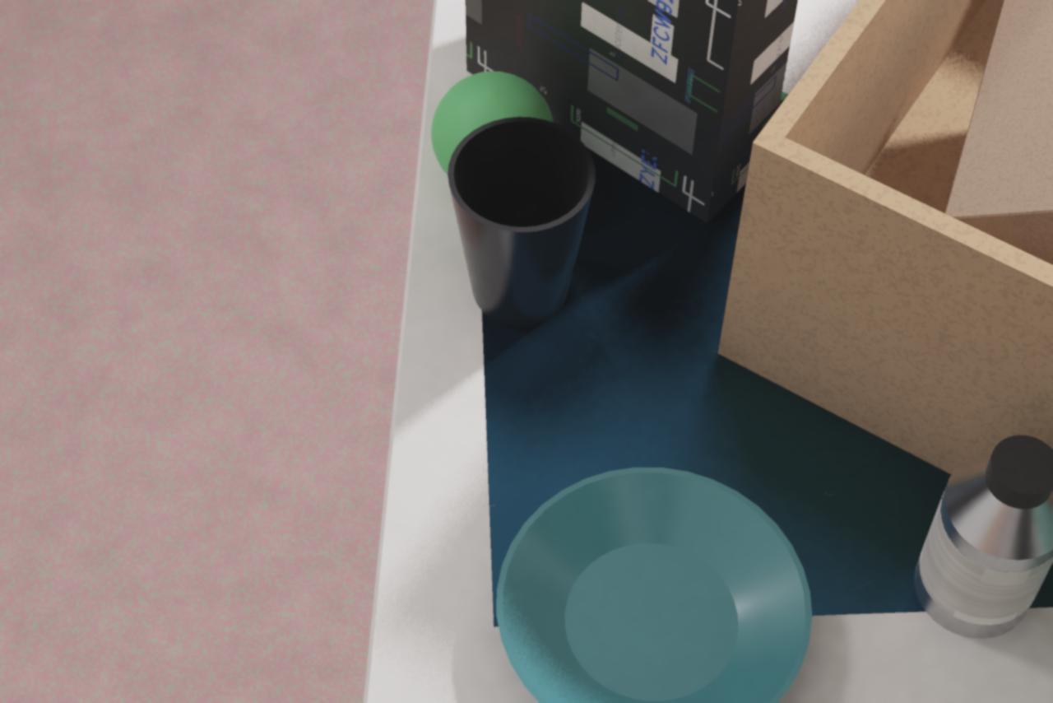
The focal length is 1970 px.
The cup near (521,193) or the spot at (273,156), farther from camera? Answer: spot at (273,156)
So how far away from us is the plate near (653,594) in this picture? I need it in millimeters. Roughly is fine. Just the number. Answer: 941
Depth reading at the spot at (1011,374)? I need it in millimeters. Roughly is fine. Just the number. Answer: 899
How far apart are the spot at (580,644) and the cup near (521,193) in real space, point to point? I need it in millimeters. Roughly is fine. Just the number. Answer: 242
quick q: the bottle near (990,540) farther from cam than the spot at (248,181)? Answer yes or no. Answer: No
